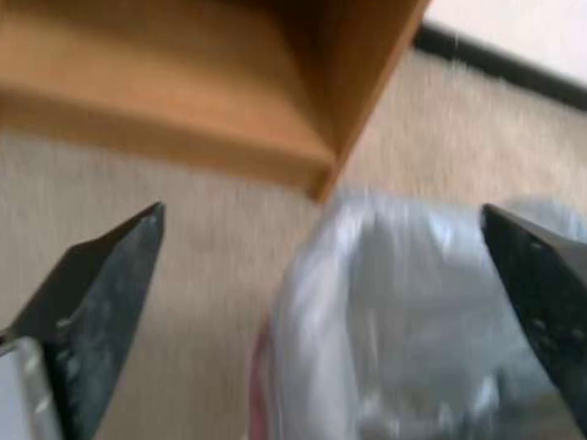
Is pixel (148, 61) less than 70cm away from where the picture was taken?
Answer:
Yep.
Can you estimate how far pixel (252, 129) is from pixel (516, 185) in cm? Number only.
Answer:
56.2
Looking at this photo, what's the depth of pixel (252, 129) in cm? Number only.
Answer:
45.0
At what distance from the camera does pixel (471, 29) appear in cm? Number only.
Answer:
84.0
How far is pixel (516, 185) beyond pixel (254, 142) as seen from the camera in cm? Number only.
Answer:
31.1
